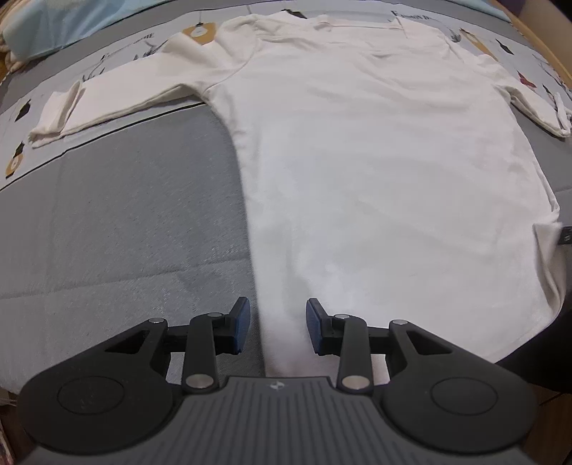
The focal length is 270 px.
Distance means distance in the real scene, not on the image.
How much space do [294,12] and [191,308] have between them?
0.512m

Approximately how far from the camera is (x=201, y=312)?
0.198 metres

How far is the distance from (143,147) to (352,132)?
22.6cm

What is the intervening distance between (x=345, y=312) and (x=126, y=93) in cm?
39.0

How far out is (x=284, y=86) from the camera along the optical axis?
27.6 cm

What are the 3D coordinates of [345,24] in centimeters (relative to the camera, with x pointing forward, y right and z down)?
(33.9, 11.5, -37.5)

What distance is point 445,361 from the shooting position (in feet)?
0.201

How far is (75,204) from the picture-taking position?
0.237 metres

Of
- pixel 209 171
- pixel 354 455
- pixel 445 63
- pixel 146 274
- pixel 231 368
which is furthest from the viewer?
pixel 445 63

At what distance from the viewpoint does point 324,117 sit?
0.256 m

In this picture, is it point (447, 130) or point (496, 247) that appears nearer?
point (496, 247)

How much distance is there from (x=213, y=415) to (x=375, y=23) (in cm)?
56.0

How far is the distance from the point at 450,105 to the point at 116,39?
2.138ft

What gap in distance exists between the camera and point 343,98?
26.6cm

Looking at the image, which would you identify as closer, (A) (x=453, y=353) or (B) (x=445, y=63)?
(A) (x=453, y=353)

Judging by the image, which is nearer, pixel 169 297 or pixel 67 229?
pixel 169 297

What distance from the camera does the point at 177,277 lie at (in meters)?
0.208

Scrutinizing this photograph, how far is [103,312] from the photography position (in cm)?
19.8

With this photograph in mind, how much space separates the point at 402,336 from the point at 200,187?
0.682ft

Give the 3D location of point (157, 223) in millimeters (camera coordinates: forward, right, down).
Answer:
(225, -111, -14)

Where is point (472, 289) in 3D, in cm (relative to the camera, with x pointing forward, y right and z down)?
(18.9, 17.2, 4.5)

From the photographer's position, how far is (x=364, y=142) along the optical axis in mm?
243

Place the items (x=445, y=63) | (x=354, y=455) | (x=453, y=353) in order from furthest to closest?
1. (x=445, y=63)
2. (x=453, y=353)
3. (x=354, y=455)
